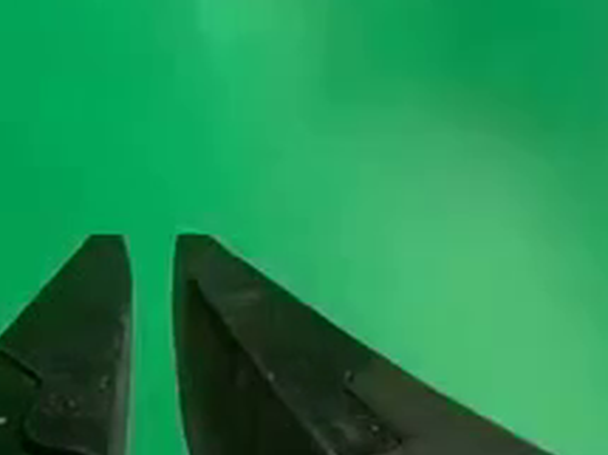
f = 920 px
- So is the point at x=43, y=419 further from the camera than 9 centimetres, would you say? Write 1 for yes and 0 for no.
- 0
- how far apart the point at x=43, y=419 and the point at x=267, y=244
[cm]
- 24.6 centimetres.
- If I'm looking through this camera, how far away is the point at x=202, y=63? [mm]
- 296 millimetres.
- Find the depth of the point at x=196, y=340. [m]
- 0.091 metres.
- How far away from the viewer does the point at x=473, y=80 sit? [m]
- 0.286 metres.
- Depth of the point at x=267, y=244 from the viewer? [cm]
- 30.9 centimetres.
